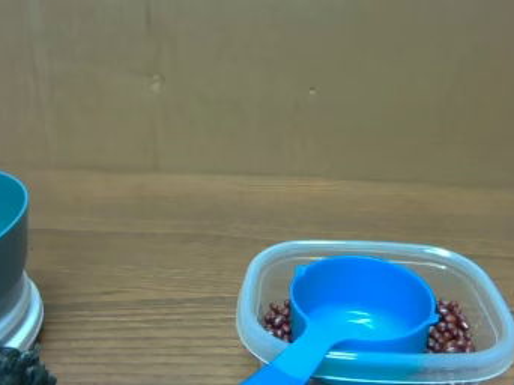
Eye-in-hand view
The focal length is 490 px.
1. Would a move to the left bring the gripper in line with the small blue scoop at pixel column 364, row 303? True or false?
false
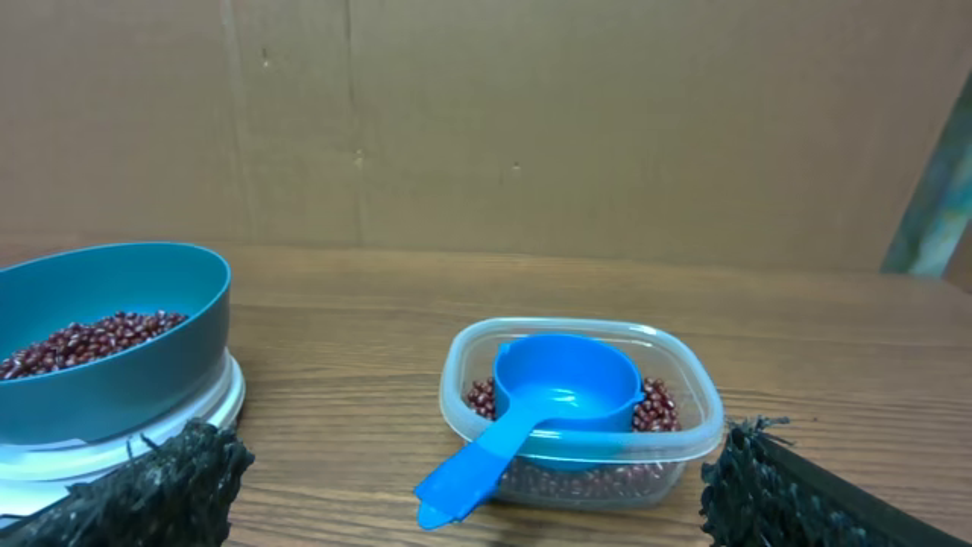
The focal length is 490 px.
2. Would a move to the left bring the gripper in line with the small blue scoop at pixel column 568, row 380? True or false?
false
